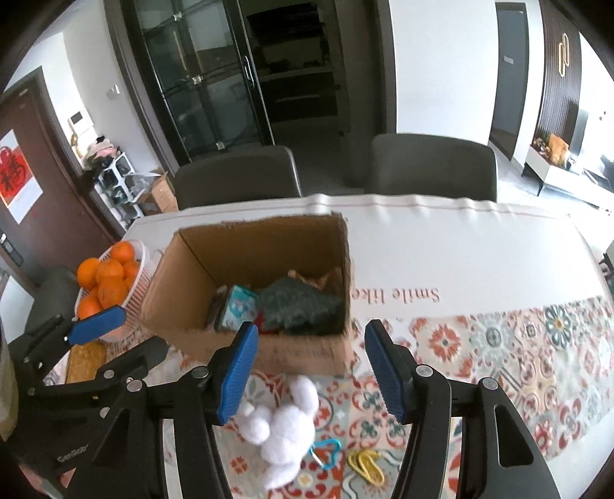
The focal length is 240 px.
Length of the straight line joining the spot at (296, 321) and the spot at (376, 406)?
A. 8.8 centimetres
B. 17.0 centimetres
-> B
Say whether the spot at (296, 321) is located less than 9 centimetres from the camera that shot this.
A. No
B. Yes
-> A
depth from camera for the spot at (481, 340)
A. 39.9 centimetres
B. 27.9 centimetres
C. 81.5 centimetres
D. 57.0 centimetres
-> B
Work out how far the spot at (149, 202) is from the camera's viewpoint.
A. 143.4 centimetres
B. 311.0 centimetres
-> A
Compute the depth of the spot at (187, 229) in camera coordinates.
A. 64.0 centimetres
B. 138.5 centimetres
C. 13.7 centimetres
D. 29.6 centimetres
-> D
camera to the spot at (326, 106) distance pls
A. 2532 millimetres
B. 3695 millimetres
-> A
